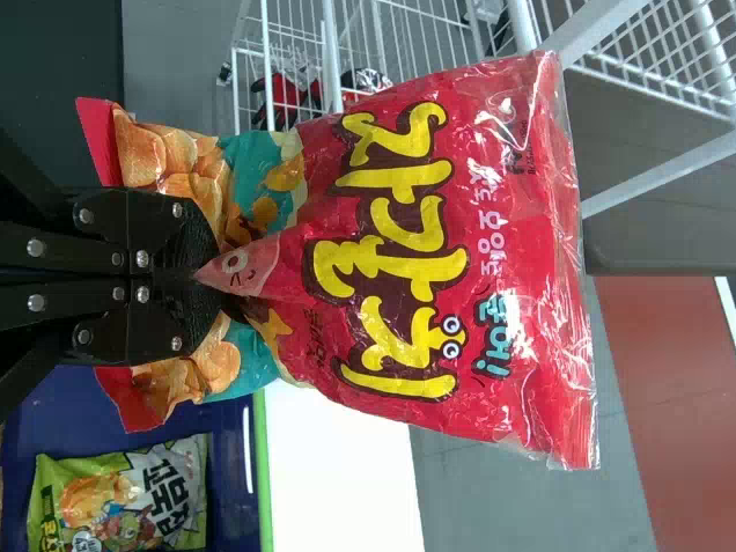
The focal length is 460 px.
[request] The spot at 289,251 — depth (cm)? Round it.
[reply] 15 cm.
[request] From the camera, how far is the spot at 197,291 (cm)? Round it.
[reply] 16 cm.
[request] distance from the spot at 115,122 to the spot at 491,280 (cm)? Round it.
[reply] 16 cm.
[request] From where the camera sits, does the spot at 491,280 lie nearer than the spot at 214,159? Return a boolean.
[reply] True
